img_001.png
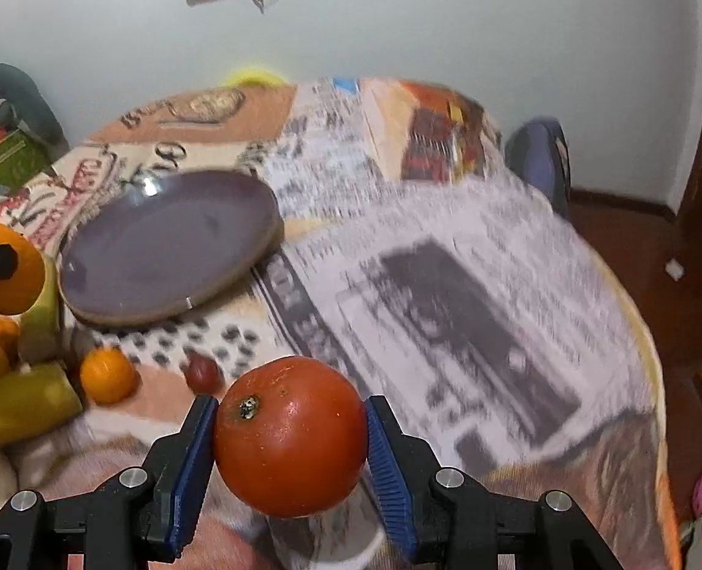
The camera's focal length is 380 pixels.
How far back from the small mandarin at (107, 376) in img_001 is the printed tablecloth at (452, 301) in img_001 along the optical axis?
My estimate is 7.3 cm.
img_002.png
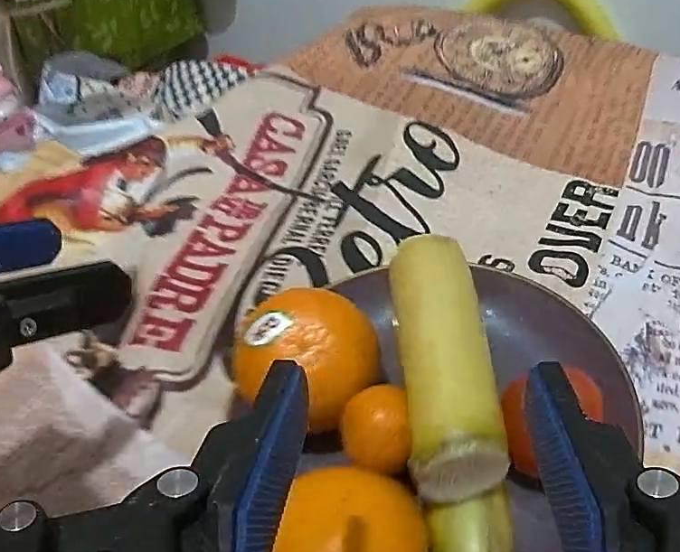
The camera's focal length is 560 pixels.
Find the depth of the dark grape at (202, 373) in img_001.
It's roughly 18.8 cm from the lens.
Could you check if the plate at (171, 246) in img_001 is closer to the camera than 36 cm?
yes
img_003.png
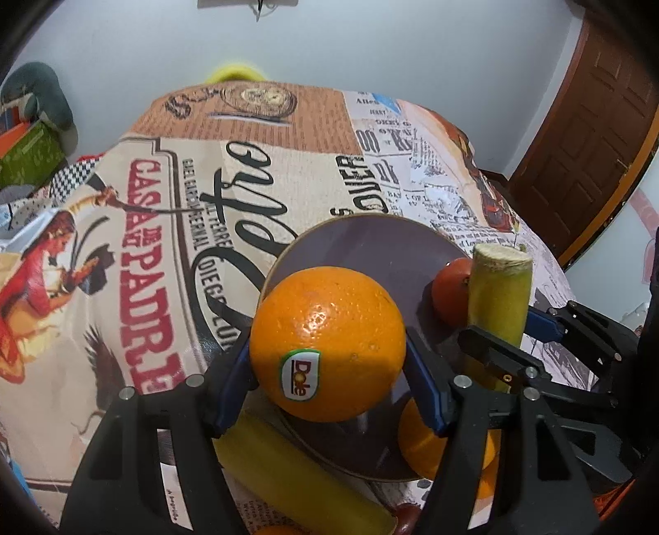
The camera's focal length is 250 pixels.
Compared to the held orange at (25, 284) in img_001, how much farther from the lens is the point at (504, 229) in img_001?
That's about 15.6 cm.
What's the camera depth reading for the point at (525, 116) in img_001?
Maybe 129.4 cm.
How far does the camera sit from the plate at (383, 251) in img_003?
The depth is 19.1 cm.
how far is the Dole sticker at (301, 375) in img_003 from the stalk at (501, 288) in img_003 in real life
Looks like 9.8 cm.
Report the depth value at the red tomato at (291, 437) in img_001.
Around 8.9 cm.
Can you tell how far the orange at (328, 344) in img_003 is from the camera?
Somewhere near 7.9 cm.
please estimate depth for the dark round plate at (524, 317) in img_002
27.6 cm or so.
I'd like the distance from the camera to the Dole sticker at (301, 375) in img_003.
Close to 7.7 cm.
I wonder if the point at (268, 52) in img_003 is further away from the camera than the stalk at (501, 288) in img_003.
yes
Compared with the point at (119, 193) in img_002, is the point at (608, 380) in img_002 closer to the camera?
yes
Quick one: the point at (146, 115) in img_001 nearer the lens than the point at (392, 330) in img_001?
no
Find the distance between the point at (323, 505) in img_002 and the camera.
The camera is 19.0 cm from the point at (323, 505) in img_002.
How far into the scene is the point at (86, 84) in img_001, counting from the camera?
108.8 cm.
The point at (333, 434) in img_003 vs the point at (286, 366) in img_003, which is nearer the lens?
the point at (286, 366) in img_003
